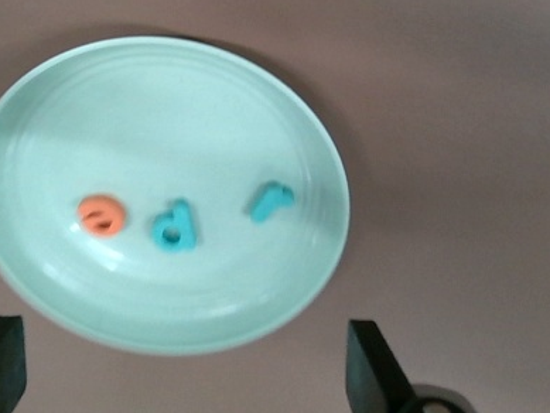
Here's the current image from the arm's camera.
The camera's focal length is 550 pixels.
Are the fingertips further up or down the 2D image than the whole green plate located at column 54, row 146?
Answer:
down
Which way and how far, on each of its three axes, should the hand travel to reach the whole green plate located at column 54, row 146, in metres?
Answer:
0.08 metres left / 0.04 metres up / 0.13 metres forward
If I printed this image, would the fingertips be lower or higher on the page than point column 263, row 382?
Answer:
higher
